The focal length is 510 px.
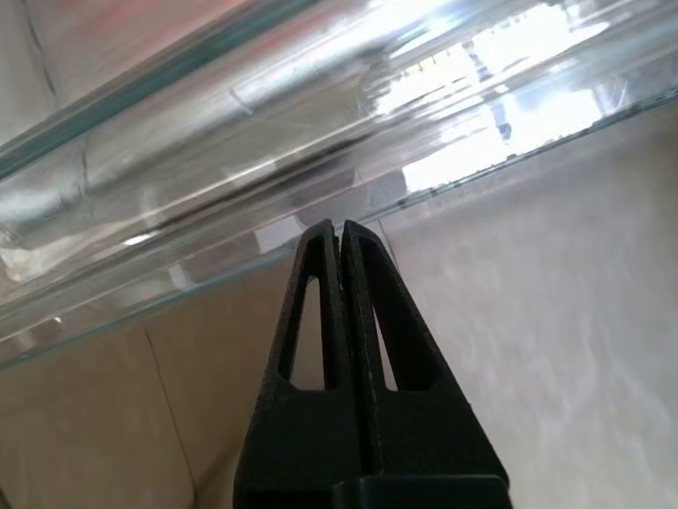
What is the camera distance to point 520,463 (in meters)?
0.98

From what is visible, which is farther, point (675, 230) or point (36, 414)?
point (36, 414)

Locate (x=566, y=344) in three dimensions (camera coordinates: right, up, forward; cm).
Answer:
(41.4, -16.6, 96.4)

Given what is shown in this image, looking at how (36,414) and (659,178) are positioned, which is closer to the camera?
(659,178)

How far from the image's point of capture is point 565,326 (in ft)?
3.17

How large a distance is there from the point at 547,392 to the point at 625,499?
21.7 centimetres

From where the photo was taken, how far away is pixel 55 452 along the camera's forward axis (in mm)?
1265

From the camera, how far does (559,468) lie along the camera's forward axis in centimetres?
96.4

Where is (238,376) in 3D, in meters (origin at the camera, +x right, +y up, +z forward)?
(-0.234, -0.278, 1.142)

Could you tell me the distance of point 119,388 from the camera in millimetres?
1218

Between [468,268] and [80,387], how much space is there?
1.00 metres

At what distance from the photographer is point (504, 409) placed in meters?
0.99

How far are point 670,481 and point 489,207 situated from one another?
56.6 cm

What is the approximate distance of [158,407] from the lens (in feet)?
3.90

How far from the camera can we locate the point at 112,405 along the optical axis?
4.010ft

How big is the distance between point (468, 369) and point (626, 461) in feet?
1.00

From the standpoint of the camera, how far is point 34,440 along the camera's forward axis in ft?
4.22

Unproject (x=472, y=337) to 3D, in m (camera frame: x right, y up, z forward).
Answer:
(0.256, -0.161, 1.007)

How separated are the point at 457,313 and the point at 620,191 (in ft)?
1.19

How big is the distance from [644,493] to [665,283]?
0.37 metres
